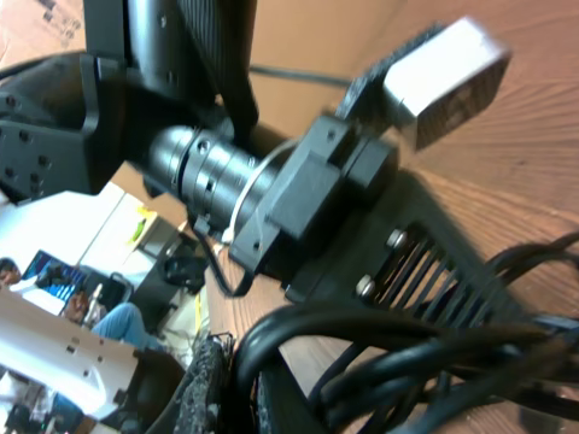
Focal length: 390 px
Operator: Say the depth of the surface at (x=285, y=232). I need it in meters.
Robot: 0.131 meters
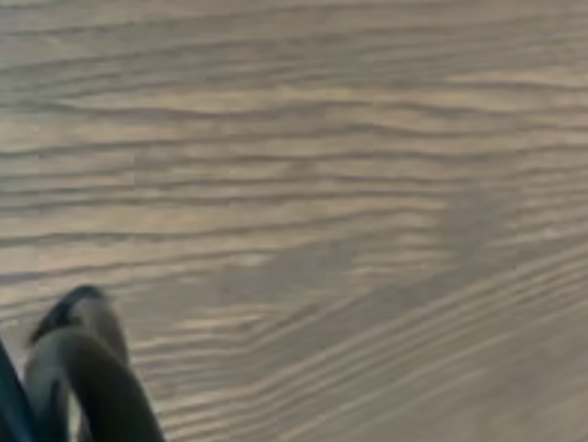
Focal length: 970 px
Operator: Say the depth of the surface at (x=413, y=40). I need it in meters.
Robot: 0.374 meters
